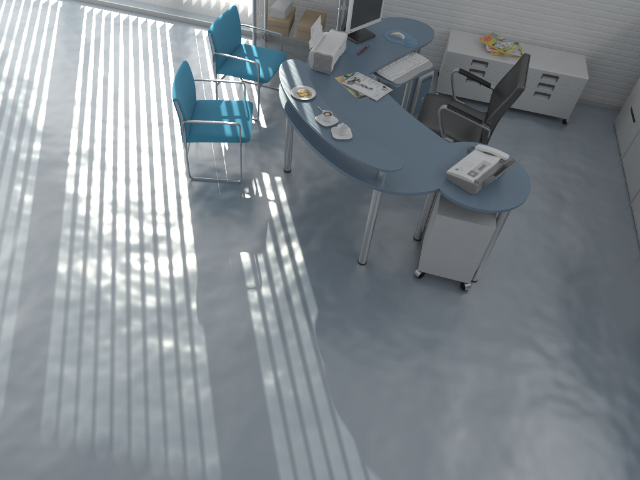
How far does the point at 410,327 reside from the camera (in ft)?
11.4

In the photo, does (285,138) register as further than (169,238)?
Yes

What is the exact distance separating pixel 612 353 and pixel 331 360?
1.77 metres

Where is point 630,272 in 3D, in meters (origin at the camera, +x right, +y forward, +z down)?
(2.22, 3.95, 0.23)

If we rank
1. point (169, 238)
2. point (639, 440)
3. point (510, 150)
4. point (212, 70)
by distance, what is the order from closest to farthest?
point (639, 440) → point (169, 238) → point (510, 150) → point (212, 70)

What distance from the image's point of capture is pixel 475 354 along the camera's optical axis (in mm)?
3378

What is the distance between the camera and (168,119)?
4.67 meters

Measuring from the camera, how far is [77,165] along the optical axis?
165 inches

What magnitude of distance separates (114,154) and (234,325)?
186 cm

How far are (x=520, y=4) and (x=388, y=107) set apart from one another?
6.98 feet

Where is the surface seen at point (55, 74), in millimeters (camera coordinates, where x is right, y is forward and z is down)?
(-2365, 4964, -1481)

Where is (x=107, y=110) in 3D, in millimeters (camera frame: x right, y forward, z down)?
(-1798, 4682, -1095)

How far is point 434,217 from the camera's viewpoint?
11.2ft

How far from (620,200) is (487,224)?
1.87 meters

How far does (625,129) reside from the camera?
4910mm

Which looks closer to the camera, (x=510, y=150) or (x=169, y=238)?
(x=169, y=238)

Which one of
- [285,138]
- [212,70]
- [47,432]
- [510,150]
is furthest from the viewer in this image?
[212,70]

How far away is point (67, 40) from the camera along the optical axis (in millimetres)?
5354

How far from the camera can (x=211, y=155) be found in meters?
4.40

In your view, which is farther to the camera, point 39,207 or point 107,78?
point 107,78

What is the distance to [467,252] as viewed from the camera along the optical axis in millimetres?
3456

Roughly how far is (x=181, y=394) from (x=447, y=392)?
1501 millimetres

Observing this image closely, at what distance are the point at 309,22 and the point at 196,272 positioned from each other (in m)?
2.79
